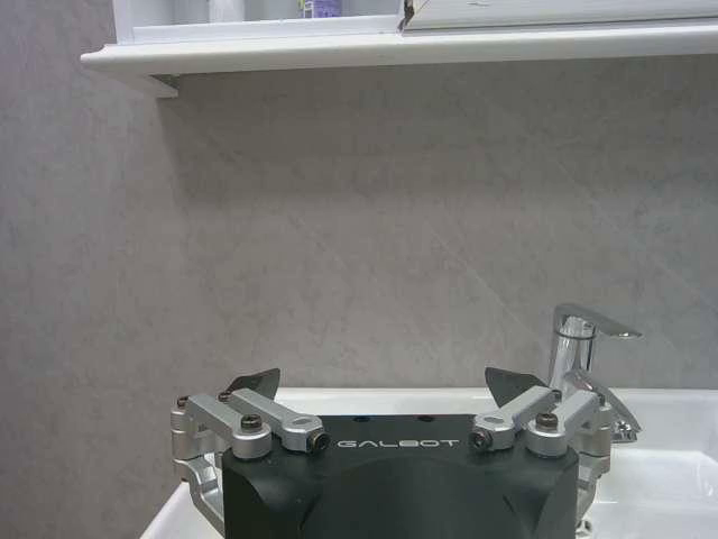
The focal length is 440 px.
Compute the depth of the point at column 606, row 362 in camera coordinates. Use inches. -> 21.5 inches
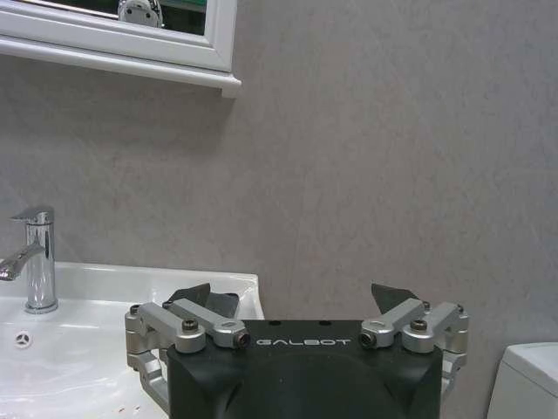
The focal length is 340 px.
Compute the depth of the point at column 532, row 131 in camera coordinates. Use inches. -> 31.8 inches
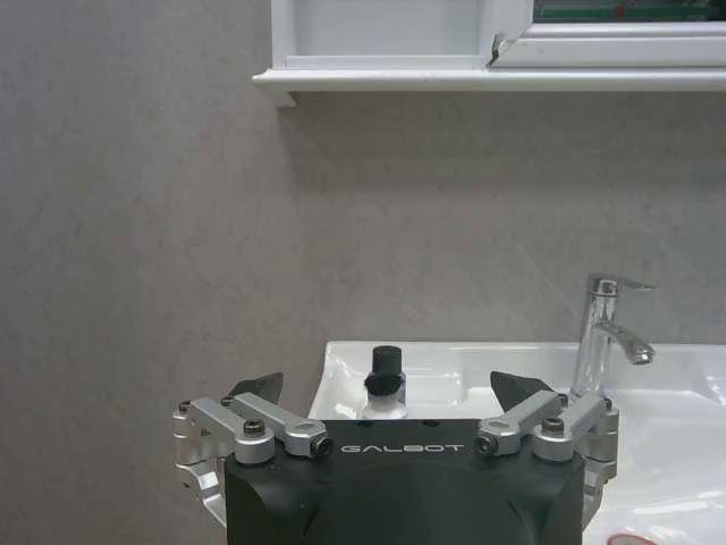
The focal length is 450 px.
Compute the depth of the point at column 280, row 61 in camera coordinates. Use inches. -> 22.3 inches
